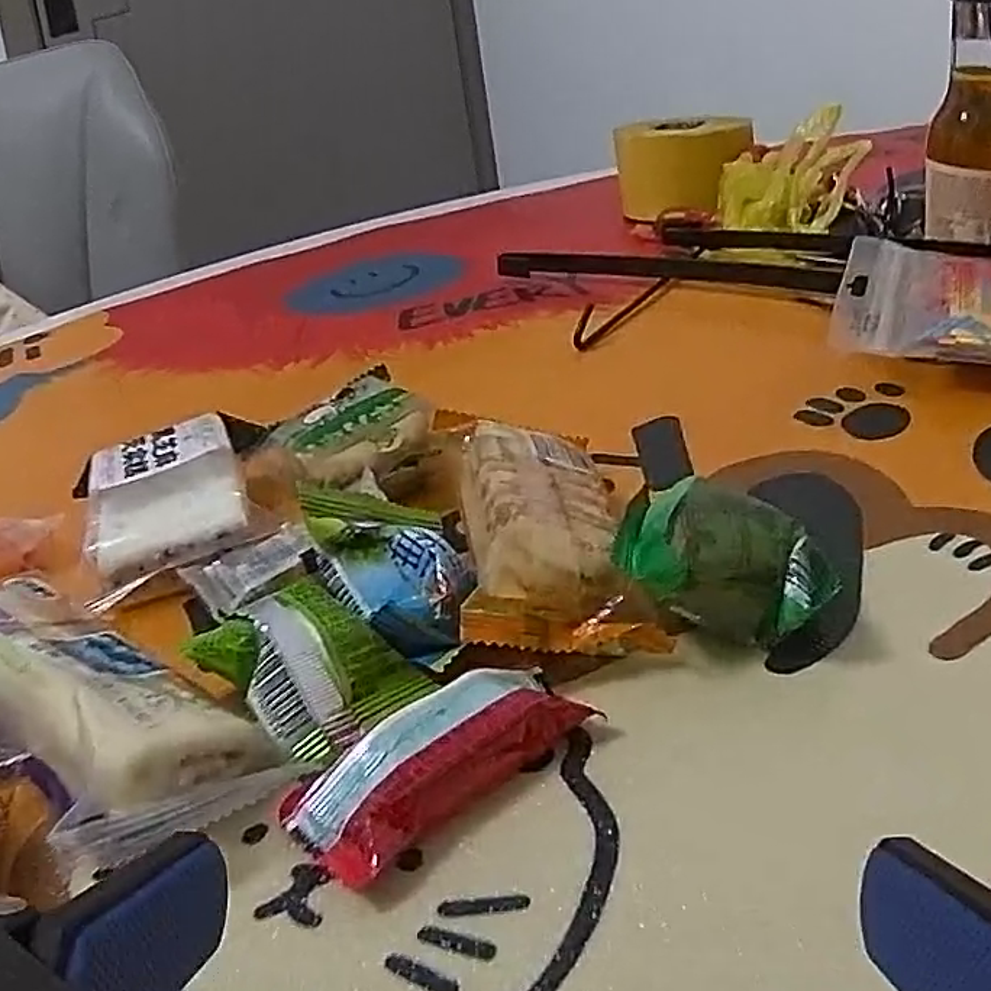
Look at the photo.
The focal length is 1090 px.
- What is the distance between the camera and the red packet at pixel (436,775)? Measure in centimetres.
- 22.7 centimetres
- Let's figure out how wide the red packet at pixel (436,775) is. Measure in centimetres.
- 2.6 centimetres
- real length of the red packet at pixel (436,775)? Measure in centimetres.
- 6.3 centimetres
